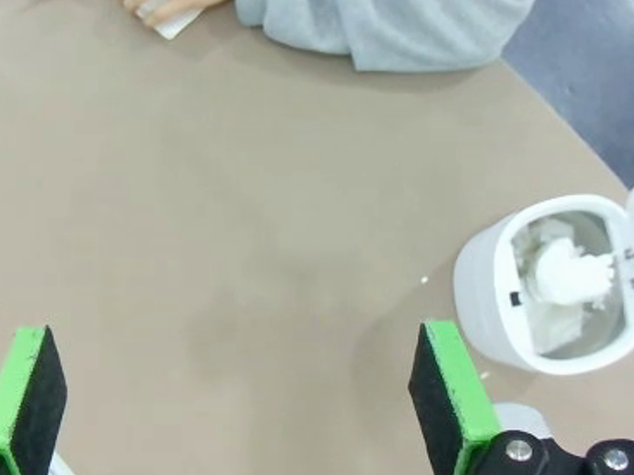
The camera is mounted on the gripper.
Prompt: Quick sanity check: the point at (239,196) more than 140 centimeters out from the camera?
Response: No

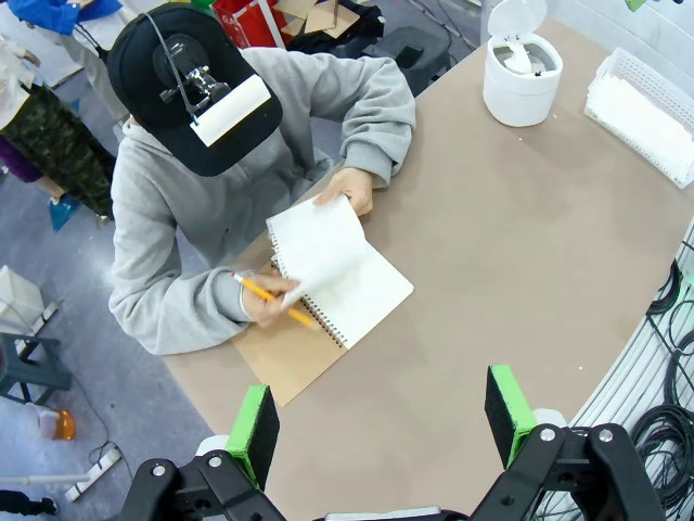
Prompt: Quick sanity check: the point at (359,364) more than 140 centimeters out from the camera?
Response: No

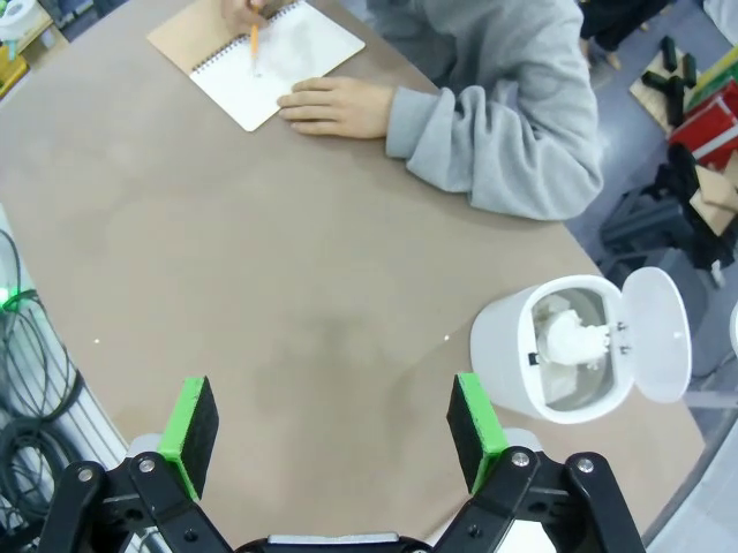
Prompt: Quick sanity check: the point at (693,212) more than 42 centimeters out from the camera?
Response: Yes

